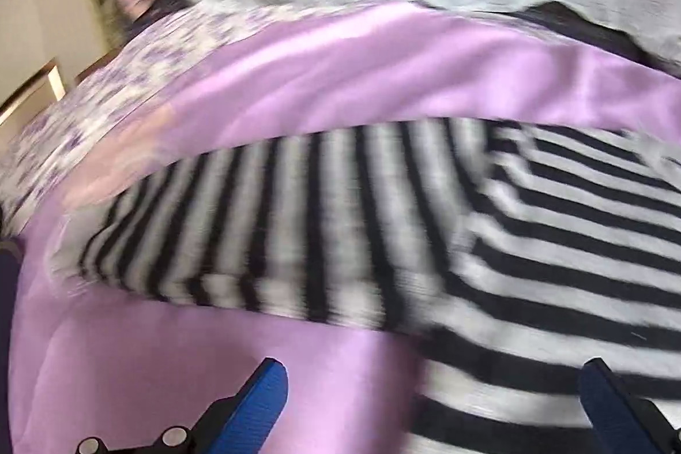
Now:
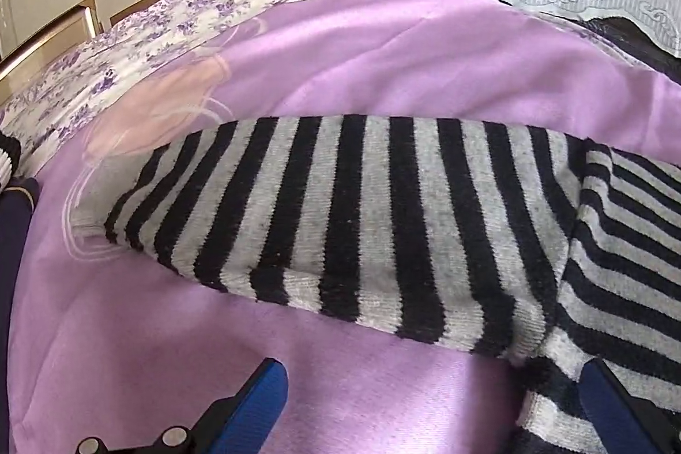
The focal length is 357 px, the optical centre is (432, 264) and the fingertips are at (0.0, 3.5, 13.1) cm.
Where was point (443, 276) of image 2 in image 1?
[345, 263]
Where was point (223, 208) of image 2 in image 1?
[170, 235]
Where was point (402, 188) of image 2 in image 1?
[316, 193]
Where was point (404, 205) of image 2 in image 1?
[317, 207]
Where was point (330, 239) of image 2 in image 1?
[255, 246]
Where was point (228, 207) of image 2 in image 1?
[174, 233]
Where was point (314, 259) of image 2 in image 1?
[240, 265]
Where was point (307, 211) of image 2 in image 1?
[237, 226]
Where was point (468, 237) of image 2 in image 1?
[372, 226]
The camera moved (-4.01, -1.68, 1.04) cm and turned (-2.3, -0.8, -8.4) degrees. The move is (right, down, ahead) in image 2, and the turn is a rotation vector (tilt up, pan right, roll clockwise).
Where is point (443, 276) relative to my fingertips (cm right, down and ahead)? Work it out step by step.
In image 1: (345, 263)
Lens distortion: small
Without the rotation = (345, 263) rotated by (2.3, 0.8, 8.4) degrees = (352, 236)
Parallax in x = 352 - 443 = -91 px
Pixels from centre = 352 - 432 = -80 px
Depth = (focal length * move right - pixels from centre * move ahead) / parallax = (357 * (-4.01) - (-80) * 1.04) / (-91) = (-1431.57 - (-83.2)) / (-91) = -1348.37 / (-91) = 14.8 cm
Right of the camera = (x - centre x) * depth / focal length = (443 - 432) * 14.8 / 357 = 0.5 cm
Down from the camera = (y - centre y) * depth / focal length = (276 - 264) * 14.8 / 357 = 0.5 cm
Offset = (right, down, depth) - fingertips = (0.5, 0.5, 14.8) - (0.0, 3.5, 13.1) = (0.5, -3.0, 1.7) cm
Between the fingers? no
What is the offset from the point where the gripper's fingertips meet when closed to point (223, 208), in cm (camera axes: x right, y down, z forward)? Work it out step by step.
In image 1: (170, 235)
Lens distortion: too large to triangulate
Depth: about 14.7 cm
Right of the camera: about -10.0 cm
Down from the camera: about -2.6 cm
Offset = (right, down, depth) - fingertips = (-10.0, -2.6, 14.7) - (0.0, 3.5, 13.1) = (-10.0, -6.1, 1.6) cm
Between the fingers? no
